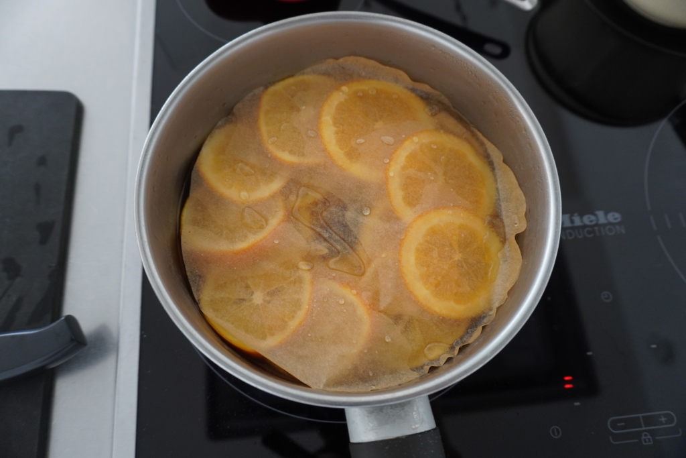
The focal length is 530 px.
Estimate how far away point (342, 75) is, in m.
0.329
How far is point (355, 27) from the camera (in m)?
0.301
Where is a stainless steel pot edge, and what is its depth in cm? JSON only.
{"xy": [402, 389], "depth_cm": 24.0}
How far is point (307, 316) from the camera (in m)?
0.292
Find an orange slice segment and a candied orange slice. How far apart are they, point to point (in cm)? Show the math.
Orange slice segment: at (257, 302), depth ≈ 29.5 cm
Candied orange slice: at (370, 125), depth ≈ 32.0 cm
Difference across the image ≈ 12.1 cm
Depth difference = 32.0 − 29.5 = 2.5 cm
Distance = √(difference across the image² + depth difference²) = √(12.1² + 2.5²) = 12.4 cm
